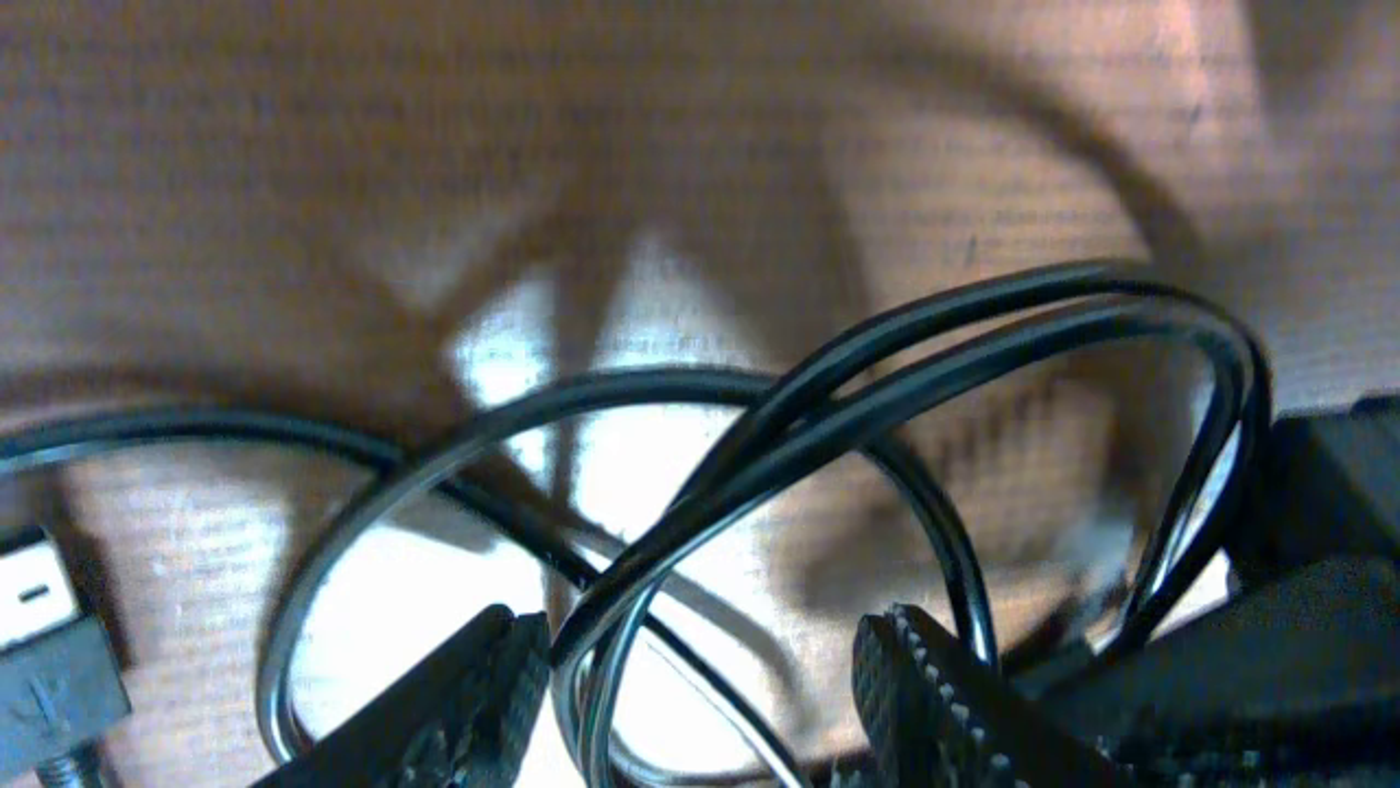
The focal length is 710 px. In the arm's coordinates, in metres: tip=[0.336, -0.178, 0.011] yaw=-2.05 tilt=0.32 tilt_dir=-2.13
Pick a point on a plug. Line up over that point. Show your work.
Plug: pixel (66, 701)
Going straight down, the gripper lands at: (657, 545)
Offset right in the image: about -0.078 m
Offset up in the image: about -0.003 m
Image right, in the arm's axes = (cos(yaw), sin(yaw)) = (cos(-2.05), sin(-2.05)) = (-0.461, -0.887)
Image up, in the arm's axes = (-sin(yaw), cos(yaw)) = (0.887, -0.461)
Move = offset right * image right + offset up * image up = -0.078 * (-0.461, -0.887) + (-0.003) * (0.887, -0.461) = (0.033, 0.071) m
Goal = tip + move = (0.336, -0.178) + (0.033, 0.071) = (0.369, -0.107) m
Length of the move = sqrt(0.033^2 + 0.071^2) = 0.078 m
Already lined up (within 0.02 m)? 0.078 >= 0.02, so no
